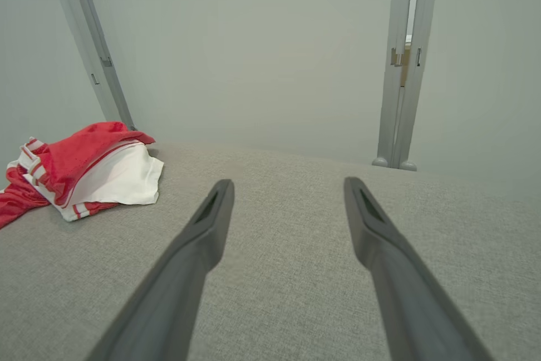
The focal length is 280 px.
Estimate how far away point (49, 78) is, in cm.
80.7
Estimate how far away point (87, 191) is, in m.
0.35
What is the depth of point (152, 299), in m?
0.06
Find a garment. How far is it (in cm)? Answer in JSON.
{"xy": [87, 172], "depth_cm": 35.5}
